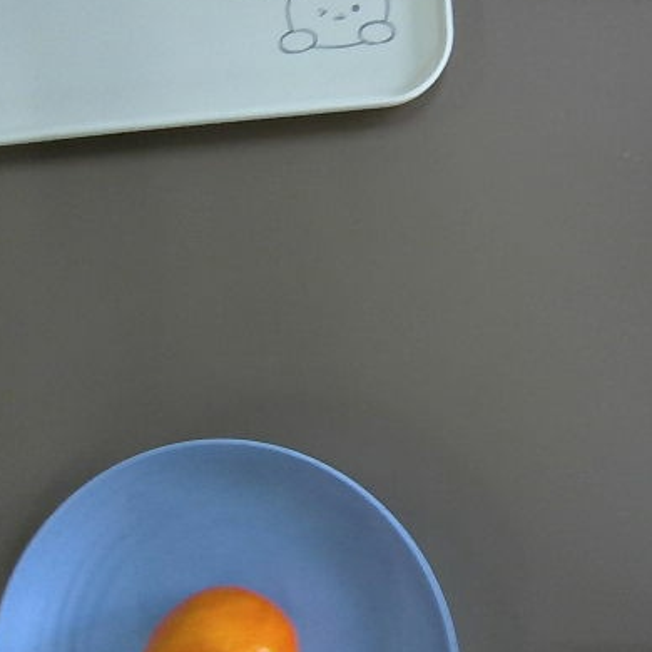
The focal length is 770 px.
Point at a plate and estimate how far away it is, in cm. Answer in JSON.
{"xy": [191, 517], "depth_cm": 38.8}
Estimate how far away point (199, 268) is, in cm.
40.3
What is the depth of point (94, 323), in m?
0.41
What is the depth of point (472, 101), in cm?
39.5
